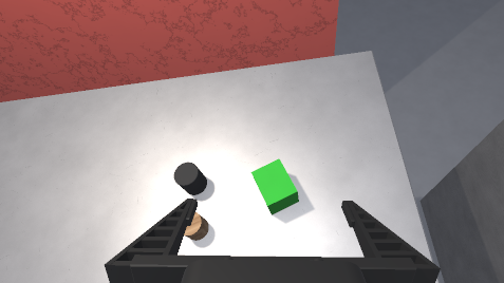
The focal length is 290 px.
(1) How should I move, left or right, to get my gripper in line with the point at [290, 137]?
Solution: The answer is right.
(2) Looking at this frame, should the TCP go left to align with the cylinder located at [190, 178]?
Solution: Yes
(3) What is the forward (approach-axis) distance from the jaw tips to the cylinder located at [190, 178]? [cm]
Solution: The cylinder located at [190, 178] is 11.9 cm ahead.
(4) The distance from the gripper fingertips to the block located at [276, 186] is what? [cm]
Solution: About 11.1 cm.
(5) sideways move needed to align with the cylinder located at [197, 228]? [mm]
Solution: For the cylinder located at [197, 228]: 68 mm to the left.
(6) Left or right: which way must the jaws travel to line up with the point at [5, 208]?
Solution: Left.
